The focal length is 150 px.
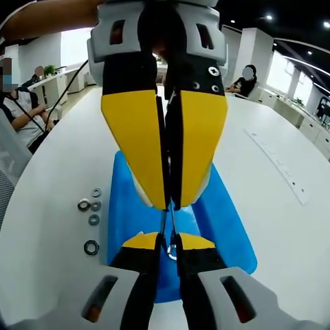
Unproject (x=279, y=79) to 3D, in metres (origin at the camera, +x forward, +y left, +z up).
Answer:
(3.035, -3.760, 2.887)

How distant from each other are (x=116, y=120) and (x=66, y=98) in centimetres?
394.3

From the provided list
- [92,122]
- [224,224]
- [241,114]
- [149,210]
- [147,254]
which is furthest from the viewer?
[241,114]

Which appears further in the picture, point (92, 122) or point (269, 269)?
point (92, 122)

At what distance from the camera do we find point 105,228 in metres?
0.155

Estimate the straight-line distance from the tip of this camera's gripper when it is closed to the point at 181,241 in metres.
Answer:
0.039

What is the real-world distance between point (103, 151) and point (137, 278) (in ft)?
0.813

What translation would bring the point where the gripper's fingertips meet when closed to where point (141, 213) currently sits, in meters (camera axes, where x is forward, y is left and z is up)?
(0.050, 0.039, 0.004)

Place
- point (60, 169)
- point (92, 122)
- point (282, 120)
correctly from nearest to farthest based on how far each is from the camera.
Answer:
point (60, 169), point (92, 122), point (282, 120)

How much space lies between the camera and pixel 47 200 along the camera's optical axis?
16.4cm

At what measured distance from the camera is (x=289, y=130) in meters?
0.524

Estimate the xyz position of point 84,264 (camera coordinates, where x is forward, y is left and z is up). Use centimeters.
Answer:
(11.6, 9.2, -10.9)

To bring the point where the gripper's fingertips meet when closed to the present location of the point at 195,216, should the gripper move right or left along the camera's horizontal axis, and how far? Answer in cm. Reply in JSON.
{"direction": "right", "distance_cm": 3.0}

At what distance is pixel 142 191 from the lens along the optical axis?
0.056m

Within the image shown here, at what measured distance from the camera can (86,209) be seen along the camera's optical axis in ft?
0.553

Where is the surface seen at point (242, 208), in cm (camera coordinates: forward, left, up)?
(19.3, -11.8, -6.5)

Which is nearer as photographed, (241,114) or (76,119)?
(76,119)

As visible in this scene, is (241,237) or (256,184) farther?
(256,184)

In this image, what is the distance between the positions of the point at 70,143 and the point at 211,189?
0.292 m

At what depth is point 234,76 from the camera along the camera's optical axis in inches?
133.11

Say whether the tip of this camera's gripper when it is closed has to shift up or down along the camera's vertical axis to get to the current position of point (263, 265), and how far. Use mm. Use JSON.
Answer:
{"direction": "down", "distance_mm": 67}

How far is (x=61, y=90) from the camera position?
7.902 feet

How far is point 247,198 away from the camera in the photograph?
0.208 meters

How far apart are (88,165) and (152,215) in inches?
5.61

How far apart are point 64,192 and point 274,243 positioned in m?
0.325

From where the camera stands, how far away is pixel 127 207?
0.178m

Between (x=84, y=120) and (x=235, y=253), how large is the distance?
0.438 metres
